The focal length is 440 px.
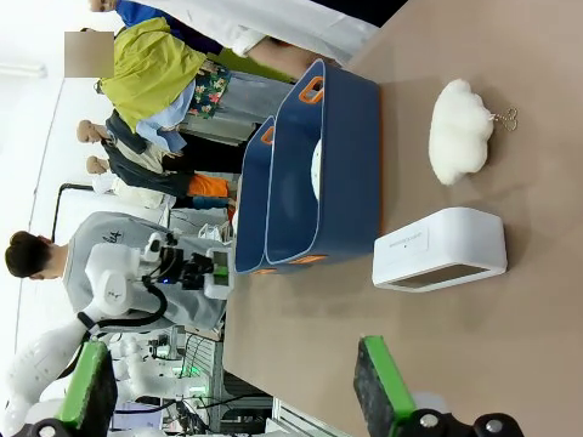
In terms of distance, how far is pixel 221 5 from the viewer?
0.72 meters

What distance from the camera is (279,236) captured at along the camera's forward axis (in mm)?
712

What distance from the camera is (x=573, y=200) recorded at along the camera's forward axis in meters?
0.30

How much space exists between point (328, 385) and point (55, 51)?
4.75 meters

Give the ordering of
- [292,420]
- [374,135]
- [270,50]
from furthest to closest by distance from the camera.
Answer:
[292,420], [270,50], [374,135]

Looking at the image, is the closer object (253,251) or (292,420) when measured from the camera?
(253,251)

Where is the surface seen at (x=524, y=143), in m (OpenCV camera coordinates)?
(0.213, -0.068, 0.360)

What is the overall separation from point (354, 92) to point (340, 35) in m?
0.24

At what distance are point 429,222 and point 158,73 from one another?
6.460 feet

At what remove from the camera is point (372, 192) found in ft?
1.87

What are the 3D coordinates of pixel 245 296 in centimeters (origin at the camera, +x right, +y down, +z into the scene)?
(-11.9, 20.5, 113.6)

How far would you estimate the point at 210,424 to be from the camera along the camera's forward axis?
2009 millimetres

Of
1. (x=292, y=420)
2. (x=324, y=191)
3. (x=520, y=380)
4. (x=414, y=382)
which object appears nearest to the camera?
(x=520, y=380)

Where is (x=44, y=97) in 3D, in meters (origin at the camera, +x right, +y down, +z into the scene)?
(-2.825, -1.411, 4.378)

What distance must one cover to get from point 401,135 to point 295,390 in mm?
472

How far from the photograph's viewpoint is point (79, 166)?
454.3 centimetres

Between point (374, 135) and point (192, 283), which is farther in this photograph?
point (192, 283)

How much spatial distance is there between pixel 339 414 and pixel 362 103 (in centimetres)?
44.1

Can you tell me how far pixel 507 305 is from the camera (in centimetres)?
35.4

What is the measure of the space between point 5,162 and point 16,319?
171.4 cm

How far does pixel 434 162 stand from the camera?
0.43 m

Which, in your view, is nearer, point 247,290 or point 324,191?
point 324,191

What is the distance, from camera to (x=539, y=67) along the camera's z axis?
0.34 meters
